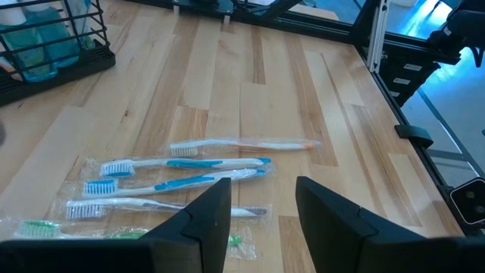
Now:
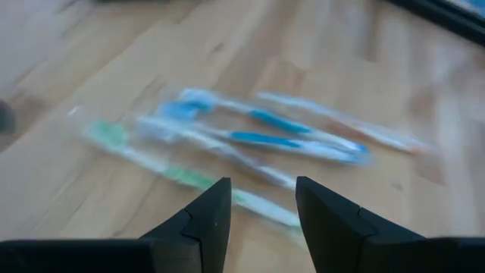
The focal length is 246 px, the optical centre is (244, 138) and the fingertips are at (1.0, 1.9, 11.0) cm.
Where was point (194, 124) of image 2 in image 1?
[119, 191]
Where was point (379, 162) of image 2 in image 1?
[282, 166]
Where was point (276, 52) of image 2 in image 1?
[179, 101]
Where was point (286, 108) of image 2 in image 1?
[197, 149]
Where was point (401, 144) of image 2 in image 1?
[296, 146]
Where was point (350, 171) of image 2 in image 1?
[259, 182]
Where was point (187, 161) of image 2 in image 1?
[121, 224]
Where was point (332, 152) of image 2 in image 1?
[242, 172]
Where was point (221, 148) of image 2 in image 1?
[149, 203]
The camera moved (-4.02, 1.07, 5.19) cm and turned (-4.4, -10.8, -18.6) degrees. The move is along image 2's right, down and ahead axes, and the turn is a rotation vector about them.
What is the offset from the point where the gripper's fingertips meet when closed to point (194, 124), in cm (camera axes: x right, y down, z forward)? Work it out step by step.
In image 1: (119, 191)
Lens distortion: small
With the camera's turn undone = (119, 191) rotated by (4.4, 10.8, 18.6) degrees = (166, 137)
Disparity in x = 166 - 194 = -28 px
Pixels from centre = 166 - 244 = -78 px
Depth = (focal length × move right - pixels from centre × move ahead) / disparity = (246 × (-4.02) - (-78) × 5.19) / (-28) = (-988.92 - (-404.82)) / (-28) = -584.1 / (-28) = 20.9 cm
Right of the camera = (x - centre x) × depth / focal length = (194 - 244) × 20.9 / 246 = -4.2 cm
Down from the camera = (y - centre y) × depth / focal length = (124 - 138) × 20.9 / 246 = -1.2 cm
Offset = (right, down, depth) - fingertips = (-4.2, -1.2, 20.9) - (1.0, 1.9, 11.0) = (-5.2, -3.1, 9.9) cm
Is that point where the fingertips would close? no
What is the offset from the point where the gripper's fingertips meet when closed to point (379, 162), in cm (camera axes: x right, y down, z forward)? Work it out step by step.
In image 1: (282, 166)
Lens distortion: small
With the camera's turn undone = (282, 166) rotated by (4.4, 10.8, 18.6) degrees = (322, 167)
Disparity in x = 322 - 379 = -57 px
Pixels from centre = 322 - 244 = 78 px
Depth = (focal length × move right - pixels from centre × move ahead) / disparity = (246 × (-4.02) - 78 × 5.19) / (-57) = (-988.92 - 404.82) / (-57) = -1393.74 / (-57) = 24.5 cm
Right of the camera = (x - centre x) × depth / focal length = (379 - 244) × 24.5 / 246 = 13.4 cm
Down from the camera = (y - centre y) × depth / focal length = (162 - 138) × 24.5 / 246 = 2.4 cm
Offset = (right, down, depth) - fingertips = (13.4, 2.4, 24.5) - (1.0, 1.9, 11.0) = (12.4, 0.5, 13.5) cm
Is that point where the fingertips would close? no
